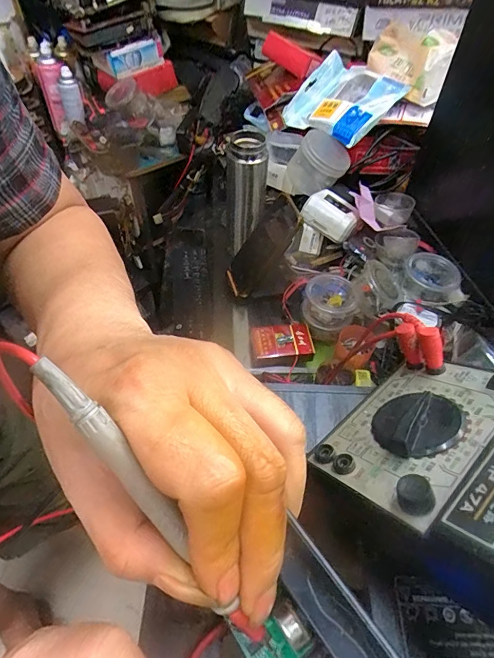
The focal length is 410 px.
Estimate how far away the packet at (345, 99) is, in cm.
65.8
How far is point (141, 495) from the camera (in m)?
0.133
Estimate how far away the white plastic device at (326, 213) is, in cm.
62.3
